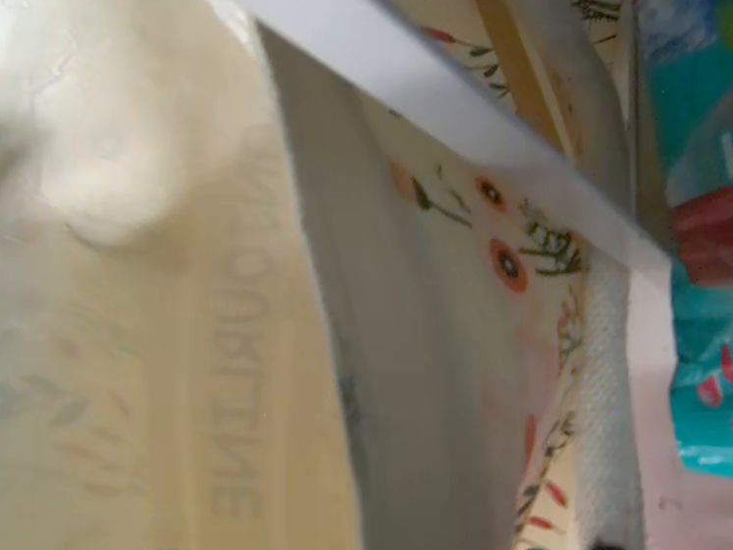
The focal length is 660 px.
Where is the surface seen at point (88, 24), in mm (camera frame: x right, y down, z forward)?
(-105, -90, 247)

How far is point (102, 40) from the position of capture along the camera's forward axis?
25.1cm

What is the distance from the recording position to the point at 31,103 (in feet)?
0.850

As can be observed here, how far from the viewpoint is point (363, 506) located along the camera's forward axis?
0.293 ft

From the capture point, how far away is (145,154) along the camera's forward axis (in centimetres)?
27.3

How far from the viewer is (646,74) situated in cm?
15.8

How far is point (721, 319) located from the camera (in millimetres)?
140

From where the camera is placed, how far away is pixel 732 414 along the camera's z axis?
0.462 feet

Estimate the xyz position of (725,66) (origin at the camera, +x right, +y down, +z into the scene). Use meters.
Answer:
(0.078, -0.043, 0.140)

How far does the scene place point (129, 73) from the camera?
0.259 metres

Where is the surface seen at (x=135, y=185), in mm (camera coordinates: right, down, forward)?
(-95, -35, 277)

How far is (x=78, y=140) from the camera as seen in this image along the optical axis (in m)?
0.268
